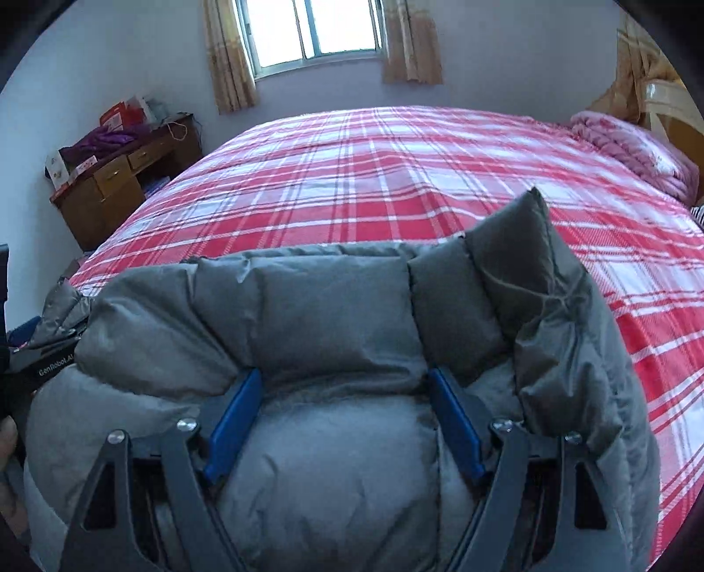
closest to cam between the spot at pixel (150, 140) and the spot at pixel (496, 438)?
the spot at pixel (496, 438)

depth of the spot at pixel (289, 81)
1.36 m

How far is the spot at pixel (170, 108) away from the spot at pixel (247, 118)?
0.68 m

